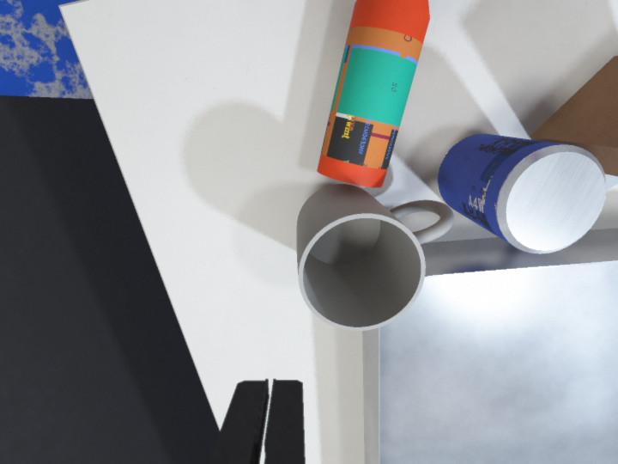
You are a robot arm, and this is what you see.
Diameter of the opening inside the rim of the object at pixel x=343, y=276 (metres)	0.081
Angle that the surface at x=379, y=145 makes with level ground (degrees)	23
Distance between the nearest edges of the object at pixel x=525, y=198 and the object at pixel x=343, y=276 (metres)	0.014
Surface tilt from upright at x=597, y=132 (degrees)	0
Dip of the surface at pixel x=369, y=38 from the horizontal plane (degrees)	34
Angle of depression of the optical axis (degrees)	71
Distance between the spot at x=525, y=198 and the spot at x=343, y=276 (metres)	0.161
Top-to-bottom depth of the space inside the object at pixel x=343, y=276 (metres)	0.107
